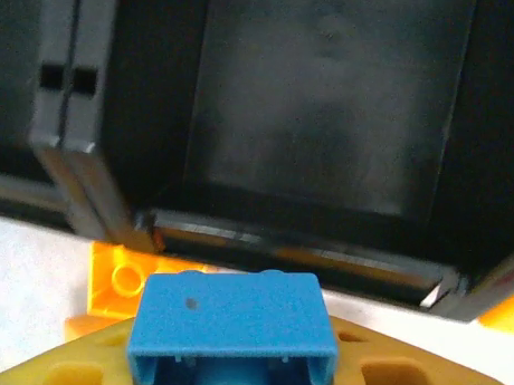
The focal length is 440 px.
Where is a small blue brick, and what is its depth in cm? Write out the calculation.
Pixel: (234, 352)
Endpoints: (129, 357), (335, 357)
Size in pixels = 335 - 129 = 206 px
True size ≈ 2.9 cm
Distance from the camera = focal length × true size / size in pixels = 440 × 2.9 / 206 = 6.2 cm
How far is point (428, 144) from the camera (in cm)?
16.4
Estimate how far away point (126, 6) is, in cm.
10.8
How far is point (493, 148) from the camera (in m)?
0.12
